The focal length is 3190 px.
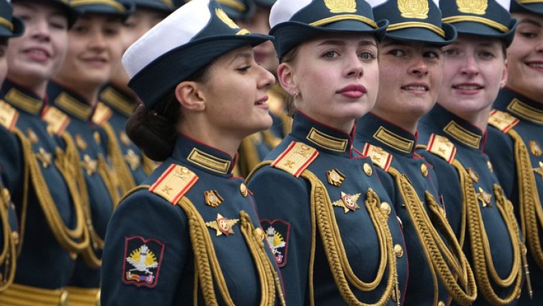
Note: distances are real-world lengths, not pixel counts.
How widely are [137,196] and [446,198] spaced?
10.1 feet

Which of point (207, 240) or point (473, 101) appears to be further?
point (473, 101)

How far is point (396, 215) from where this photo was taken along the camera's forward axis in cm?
1335

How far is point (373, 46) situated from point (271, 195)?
33.2 inches

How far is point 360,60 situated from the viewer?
42.5 feet

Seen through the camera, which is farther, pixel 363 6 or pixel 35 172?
pixel 35 172

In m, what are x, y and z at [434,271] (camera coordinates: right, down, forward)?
(0.69, 0.50, 13.45)

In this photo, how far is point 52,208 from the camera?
16.9 meters

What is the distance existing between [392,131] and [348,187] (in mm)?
1056

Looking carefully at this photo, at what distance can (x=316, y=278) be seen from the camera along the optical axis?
12.7 metres

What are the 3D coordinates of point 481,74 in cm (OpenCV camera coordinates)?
(97, -36, 1474)

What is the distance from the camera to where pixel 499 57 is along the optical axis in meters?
14.9

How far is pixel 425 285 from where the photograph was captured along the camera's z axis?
1348 cm

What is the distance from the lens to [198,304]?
11.8 meters

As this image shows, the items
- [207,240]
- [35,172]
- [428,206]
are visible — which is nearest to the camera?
[207,240]

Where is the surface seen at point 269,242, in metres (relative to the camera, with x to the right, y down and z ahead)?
(-0.01, 0.35, 12.48)

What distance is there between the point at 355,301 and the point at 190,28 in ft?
4.20

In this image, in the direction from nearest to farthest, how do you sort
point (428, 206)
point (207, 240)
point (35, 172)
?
1. point (207, 240)
2. point (428, 206)
3. point (35, 172)

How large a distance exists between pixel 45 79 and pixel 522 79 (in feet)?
11.0

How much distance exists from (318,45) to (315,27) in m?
0.17

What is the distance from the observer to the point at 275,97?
75.0ft

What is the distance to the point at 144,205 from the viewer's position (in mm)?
11638

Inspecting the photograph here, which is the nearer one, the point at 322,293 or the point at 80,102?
the point at 322,293
